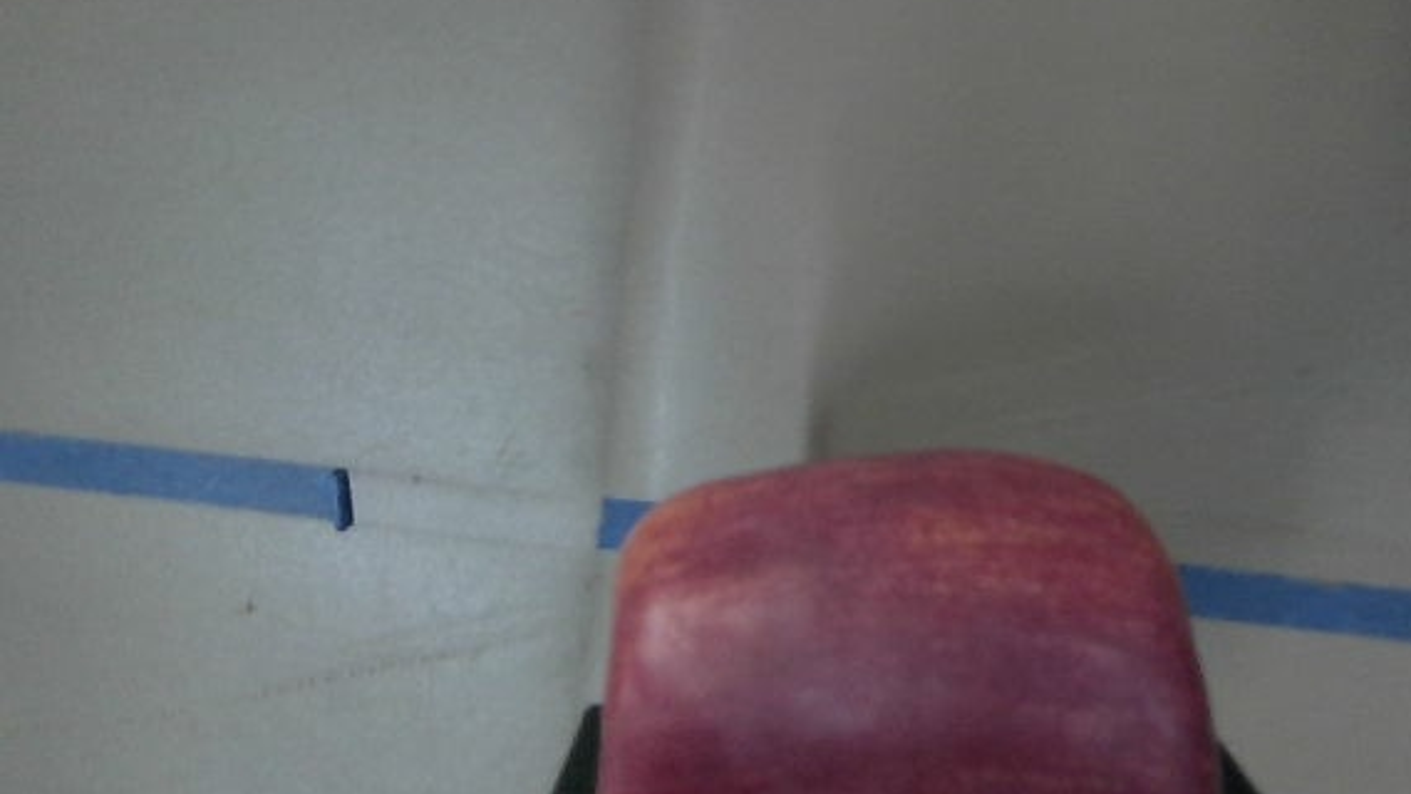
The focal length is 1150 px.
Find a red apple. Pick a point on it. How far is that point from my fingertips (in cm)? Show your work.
Where the fingertips would meet: pixel (883, 755), depth ≈ 16.0 cm
Red apple: pixel (906, 700), depth ≈ 12.9 cm
Ahead = object depth − fingertip depth = 12.9 − 16.0 = -3.1 cm
Right of the fingertips ≈ 0.0 cm
Down from the fingertips ≈ -1.7 cm
Total distance = √(ahead² + right² + down²) = √((-3.1)² + 0.0² + (-1.7)²) = 3.5 cm
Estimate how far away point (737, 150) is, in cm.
19.5
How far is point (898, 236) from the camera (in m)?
0.20
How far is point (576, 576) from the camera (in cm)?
21.3
